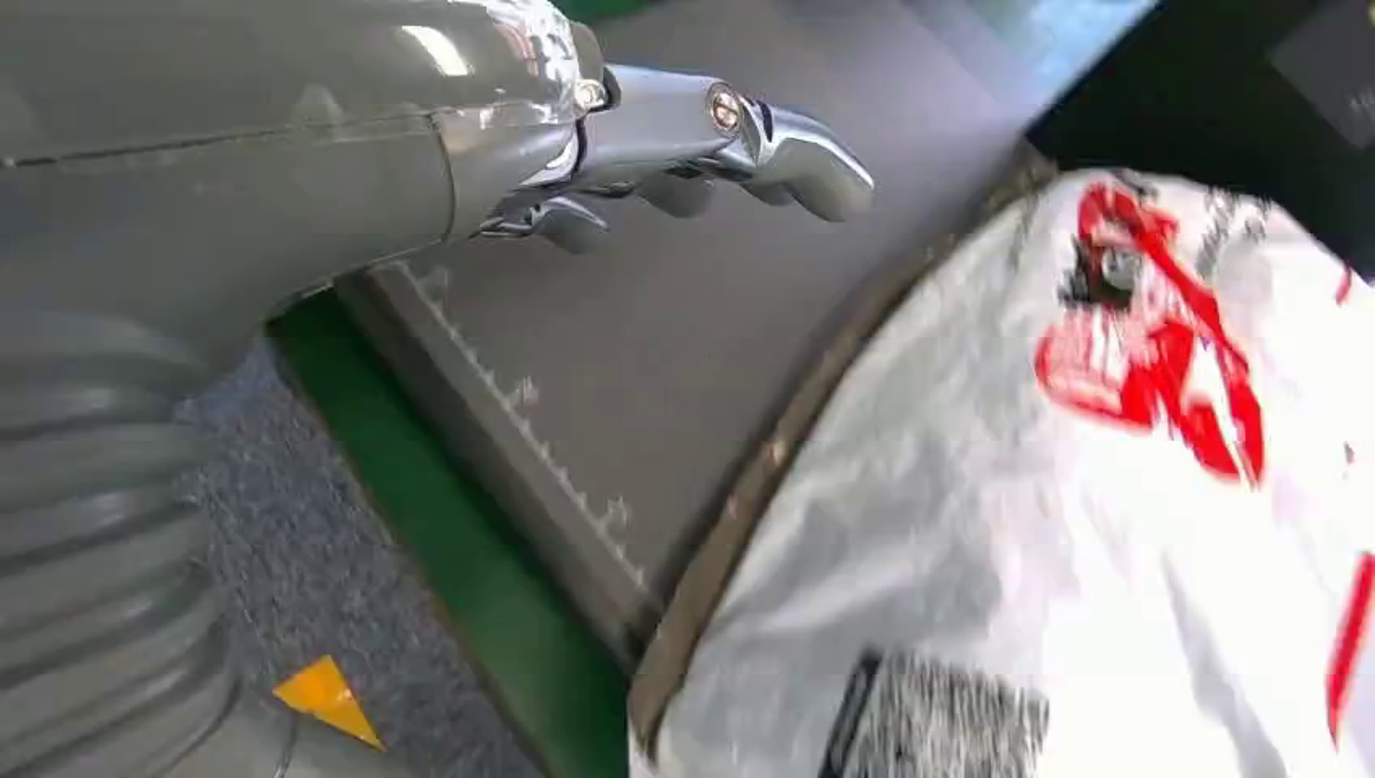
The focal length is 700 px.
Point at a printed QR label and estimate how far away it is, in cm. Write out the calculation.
Location: (933, 722)
Edges: (840, 714), (1048, 714)
Size in the image = 1048 − 840 = 208 px
Actual size ≈ 4.2 cm
Distance from the camera = focal length × actual size ÷ size in the image = 700 × 4.2 ÷ 208 = 14.1 cm
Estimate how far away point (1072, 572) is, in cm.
15.8
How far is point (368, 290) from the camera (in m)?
0.22
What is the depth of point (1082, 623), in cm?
15.1
